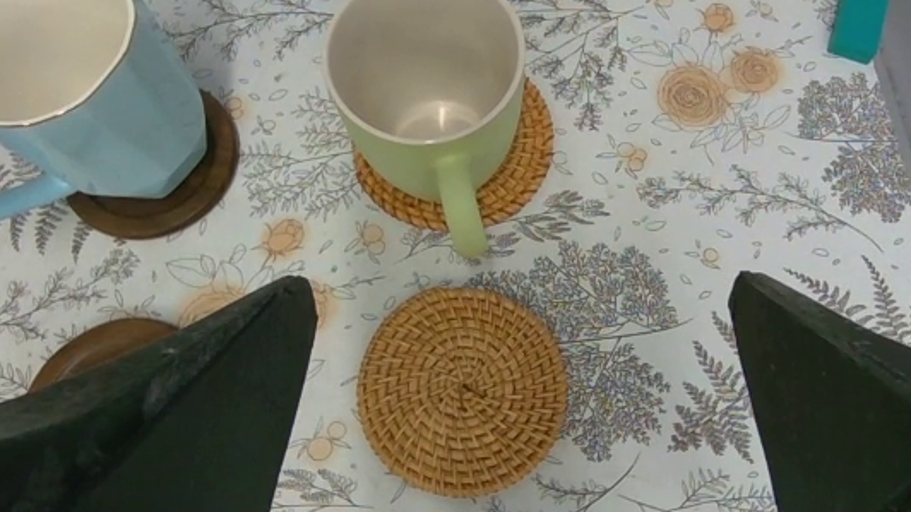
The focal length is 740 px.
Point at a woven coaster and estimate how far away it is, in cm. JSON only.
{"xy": [461, 379], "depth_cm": 35.2}
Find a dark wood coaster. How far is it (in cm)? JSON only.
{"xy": [132, 327], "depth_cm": 35.5}
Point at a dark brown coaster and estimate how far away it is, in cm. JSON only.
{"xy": [132, 218], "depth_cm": 37.3}
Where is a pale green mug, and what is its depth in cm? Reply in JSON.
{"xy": [425, 41], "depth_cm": 34.1}
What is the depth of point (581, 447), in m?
0.350
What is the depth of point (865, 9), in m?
0.428
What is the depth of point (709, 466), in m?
0.349
